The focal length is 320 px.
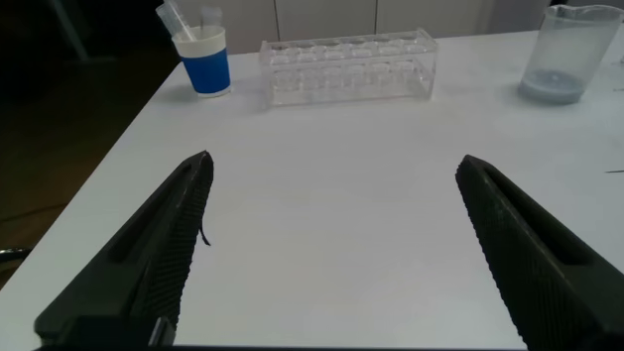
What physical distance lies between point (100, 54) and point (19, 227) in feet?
7.442

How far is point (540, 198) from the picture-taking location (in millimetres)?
304

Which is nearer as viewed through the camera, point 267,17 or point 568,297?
point 568,297

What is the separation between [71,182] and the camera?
1628 millimetres

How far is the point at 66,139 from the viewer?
1.951 meters

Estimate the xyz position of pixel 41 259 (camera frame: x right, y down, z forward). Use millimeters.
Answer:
(-248, 77, 284)

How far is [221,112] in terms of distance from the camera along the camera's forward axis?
0.470 m

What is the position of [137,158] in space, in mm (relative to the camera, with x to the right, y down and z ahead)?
(-218, -22, 393)

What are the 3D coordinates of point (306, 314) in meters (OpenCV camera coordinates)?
(-0.004, 0.101, 0.233)

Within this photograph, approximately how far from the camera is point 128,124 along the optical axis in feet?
6.691

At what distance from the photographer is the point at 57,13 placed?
272.2 cm

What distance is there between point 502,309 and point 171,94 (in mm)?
525

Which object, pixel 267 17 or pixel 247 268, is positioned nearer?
pixel 247 268

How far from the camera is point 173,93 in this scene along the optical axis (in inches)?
20.76

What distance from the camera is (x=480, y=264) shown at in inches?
10.07

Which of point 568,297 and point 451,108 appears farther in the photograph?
point 451,108

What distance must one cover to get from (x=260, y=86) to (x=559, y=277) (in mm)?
507

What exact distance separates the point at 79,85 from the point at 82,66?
45.3 centimetres

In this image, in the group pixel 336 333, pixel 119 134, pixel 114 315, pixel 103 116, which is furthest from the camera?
pixel 103 116

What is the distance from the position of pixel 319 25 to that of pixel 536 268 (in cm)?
137.0

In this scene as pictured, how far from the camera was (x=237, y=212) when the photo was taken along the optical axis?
31.3cm

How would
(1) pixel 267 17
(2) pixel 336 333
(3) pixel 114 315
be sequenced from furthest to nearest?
(1) pixel 267 17 > (2) pixel 336 333 > (3) pixel 114 315

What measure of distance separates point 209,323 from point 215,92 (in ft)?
1.211
